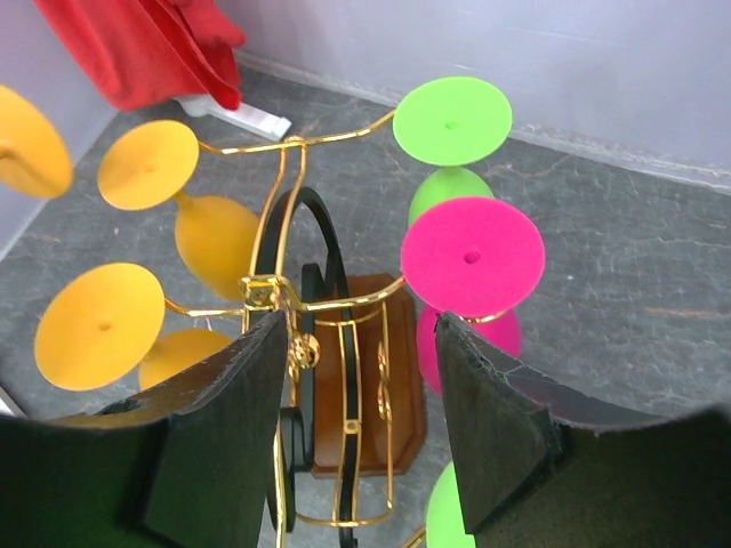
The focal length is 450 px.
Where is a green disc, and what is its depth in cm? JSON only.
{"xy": [455, 119], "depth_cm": 28.7}
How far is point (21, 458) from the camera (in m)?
0.04
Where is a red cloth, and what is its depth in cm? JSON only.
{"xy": [149, 51], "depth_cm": 53.3}
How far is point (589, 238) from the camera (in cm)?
50.4
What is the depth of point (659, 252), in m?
0.48
